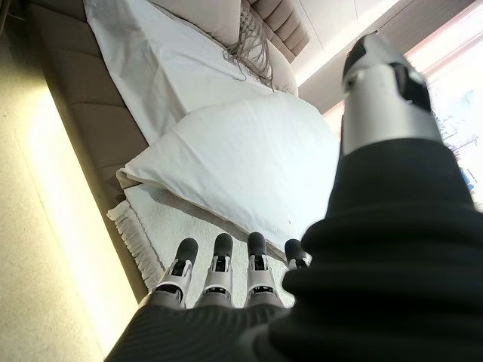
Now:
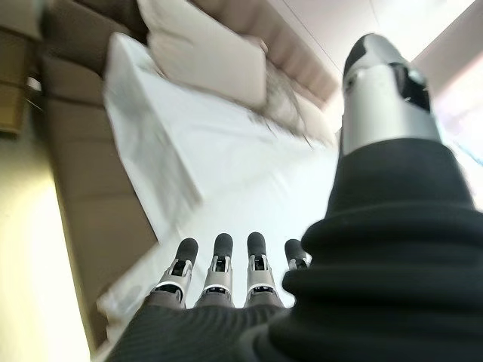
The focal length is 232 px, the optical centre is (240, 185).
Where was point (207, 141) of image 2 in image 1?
[188, 67]
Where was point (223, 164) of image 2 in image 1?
[201, 89]
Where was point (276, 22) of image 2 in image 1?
out of view
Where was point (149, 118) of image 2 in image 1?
[136, 37]
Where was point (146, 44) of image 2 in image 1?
out of view
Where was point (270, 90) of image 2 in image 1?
[243, 29]
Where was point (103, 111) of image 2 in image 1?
[86, 23]
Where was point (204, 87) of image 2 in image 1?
[183, 16]
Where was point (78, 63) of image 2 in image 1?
out of view
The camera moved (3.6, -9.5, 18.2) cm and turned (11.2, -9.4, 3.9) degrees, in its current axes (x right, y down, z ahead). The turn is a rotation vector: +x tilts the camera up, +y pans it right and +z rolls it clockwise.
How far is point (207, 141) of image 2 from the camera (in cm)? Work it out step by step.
In image 1: (188, 67)
Lens distortion: small
With the camera's turn undone = (188, 67) rotated by (-11.2, 9.4, -3.9) degrees = (224, 124)
Shift in x = 224 - 207 = 17 px
Pixels from centre = 224 - 240 = -16 px
Depth = (focal length * move right - pixels from centre * move ahead) / shift = (232 * 3.6 - (-16) * 18.2) / 17 = (835.2 - (-291.2)) / 17 = 1126.4 / 17 = 66.3 cm
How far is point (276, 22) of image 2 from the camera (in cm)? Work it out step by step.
In image 1: out of view, so can't triangulate
Estimated depth ~ 127.2 cm
